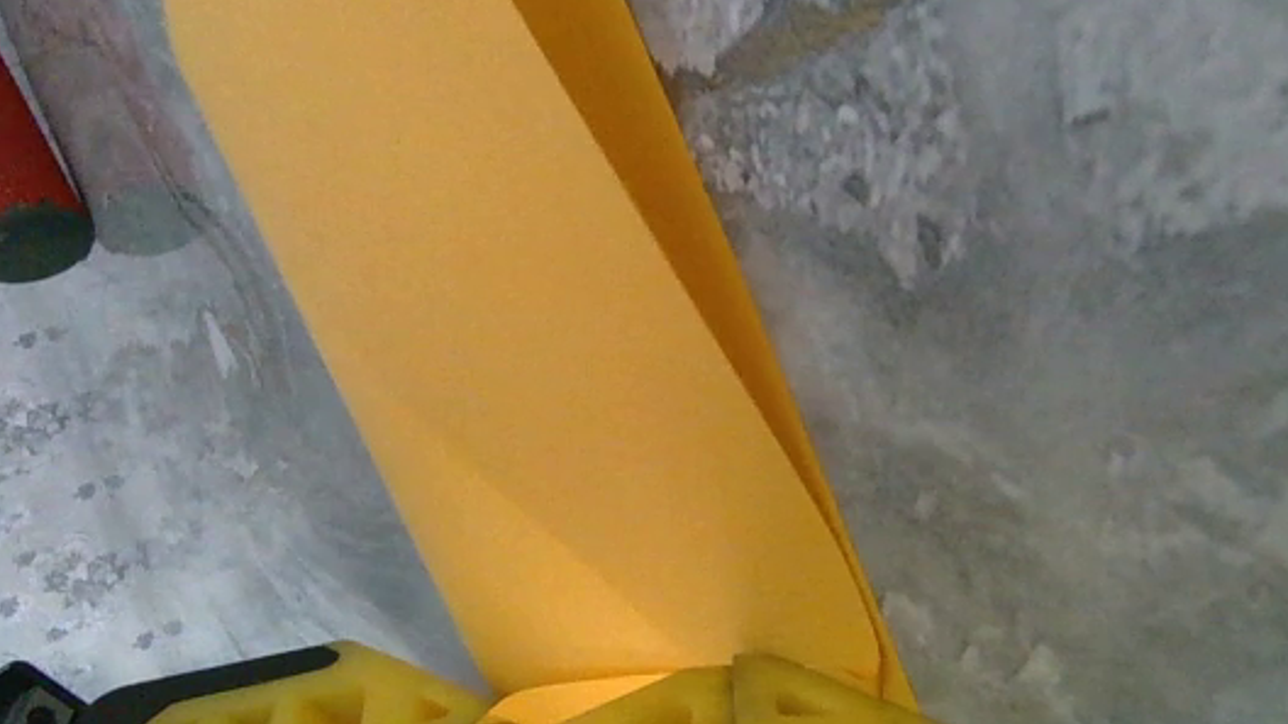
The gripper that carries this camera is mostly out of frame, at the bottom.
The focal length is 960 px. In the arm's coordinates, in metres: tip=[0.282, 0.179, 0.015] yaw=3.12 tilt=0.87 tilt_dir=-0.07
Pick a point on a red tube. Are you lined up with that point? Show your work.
Red tube: at (15, 215)
Where the gripper would land if lowered vertically: (756, 697)
Gap right in the image: about -0.330 m
Gap up in the image: about -0.008 m, after correcting for the viewing angle (in raw pixels, the point is above the landing spot)
Image right, in the arm's axes = (cos(yaw), sin(yaw)) = (cos(3.12), sin(3.12)) = (-1.000, 0.022)
Image up, in the arm's axes = (-sin(yaw), cos(yaw)) = (-0.022, -1.000)
Move = gap right * image right + gap up * image up = -0.330 * (-1.000, 0.022) + (-0.008) * (-0.022, -1.000) = (0.330, 0.001) m
New position = tip + move = (0.282, 0.179) + (0.330, 0.001) = (0.612, 0.180) m
Length of the move = sqrt(0.330^2 + 0.001^2) = 0.330 m
Lined up (within 0.02 m)? 0.330 >= 0.02, so no
